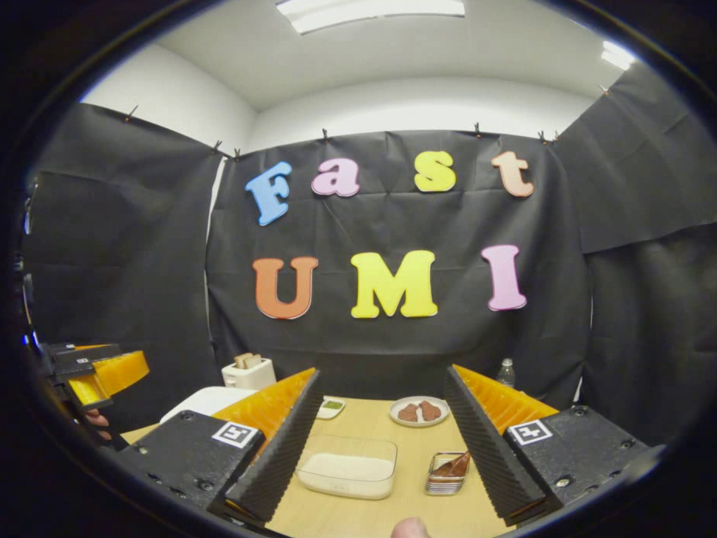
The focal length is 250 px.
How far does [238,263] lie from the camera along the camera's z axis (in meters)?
1.070

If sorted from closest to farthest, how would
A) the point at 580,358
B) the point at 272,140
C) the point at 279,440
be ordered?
the point at 279,440 < the point at 580,358 < the point at 272,140

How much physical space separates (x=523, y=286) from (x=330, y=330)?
839 millimetres

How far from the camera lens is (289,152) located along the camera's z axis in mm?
1133

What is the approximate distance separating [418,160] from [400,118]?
1.888ft

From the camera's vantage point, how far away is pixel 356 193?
106.2cm

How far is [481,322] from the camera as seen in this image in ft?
2.862

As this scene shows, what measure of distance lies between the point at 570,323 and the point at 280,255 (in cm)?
136.6

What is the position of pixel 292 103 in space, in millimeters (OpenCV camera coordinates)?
(-627, -1646, 1626)

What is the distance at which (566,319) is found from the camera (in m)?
0.771

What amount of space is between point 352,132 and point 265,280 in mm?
971

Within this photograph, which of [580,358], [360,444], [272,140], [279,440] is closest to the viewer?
[279,440]

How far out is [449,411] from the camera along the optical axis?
64.8cm

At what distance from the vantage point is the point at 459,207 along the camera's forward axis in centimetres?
97.2

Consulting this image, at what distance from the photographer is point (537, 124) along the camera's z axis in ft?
3.304

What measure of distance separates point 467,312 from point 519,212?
1.836 ft

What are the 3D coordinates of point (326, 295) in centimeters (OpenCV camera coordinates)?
(-13.3, 12.4, 101.7)

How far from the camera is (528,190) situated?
89.2 cm

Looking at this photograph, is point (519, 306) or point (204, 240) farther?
point (204, 240)

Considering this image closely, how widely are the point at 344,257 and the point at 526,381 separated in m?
1.035

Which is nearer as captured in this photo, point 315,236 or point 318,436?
point 318,436

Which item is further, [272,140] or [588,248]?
[272,140]

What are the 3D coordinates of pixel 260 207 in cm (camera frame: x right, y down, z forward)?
(-47.9, -33.7, 109.2)
